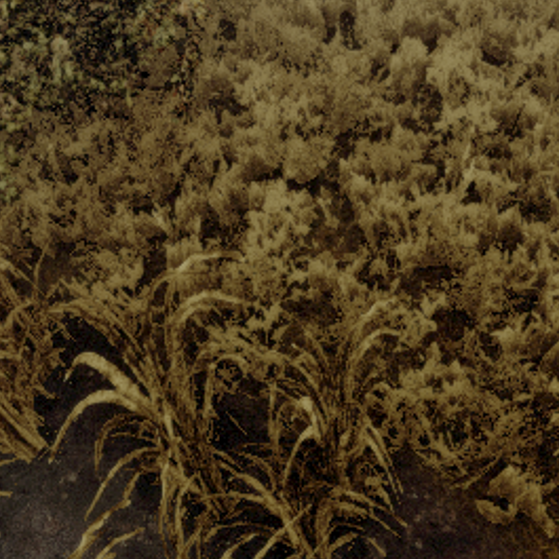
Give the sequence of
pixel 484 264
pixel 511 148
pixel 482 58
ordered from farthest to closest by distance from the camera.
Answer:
pixel 482 58, pixel 511 148, pixel 484 264

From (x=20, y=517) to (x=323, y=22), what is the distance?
5.03 metres

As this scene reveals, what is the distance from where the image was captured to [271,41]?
6300 millimetres

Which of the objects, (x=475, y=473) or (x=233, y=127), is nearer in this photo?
(x=475, y=473)

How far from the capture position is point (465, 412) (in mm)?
4182

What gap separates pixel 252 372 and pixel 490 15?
367 cm

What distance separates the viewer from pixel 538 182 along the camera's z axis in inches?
198

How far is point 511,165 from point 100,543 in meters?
3.72

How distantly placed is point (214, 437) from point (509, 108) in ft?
10.9

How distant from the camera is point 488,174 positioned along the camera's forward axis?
16.9 feet

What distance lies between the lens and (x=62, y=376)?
4.73 meters

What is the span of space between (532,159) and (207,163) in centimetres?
236

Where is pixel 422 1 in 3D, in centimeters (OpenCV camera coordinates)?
(131, -262, 634)

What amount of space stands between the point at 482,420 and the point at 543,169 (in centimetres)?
186

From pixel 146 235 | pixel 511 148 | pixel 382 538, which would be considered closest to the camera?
pixel 382 538

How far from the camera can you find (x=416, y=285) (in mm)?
4842

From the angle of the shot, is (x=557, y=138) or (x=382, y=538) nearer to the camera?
(x=382, y=538)

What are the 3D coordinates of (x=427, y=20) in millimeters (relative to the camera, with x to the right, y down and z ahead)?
(1299, -2368, 6162)

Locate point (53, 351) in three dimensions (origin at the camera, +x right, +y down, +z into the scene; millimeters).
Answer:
(-1514, 468, 4385)

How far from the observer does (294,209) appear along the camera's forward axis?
195 inches

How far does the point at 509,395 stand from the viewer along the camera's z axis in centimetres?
433

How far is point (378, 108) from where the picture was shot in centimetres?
533

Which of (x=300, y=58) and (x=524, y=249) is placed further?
(x=300, y=58)
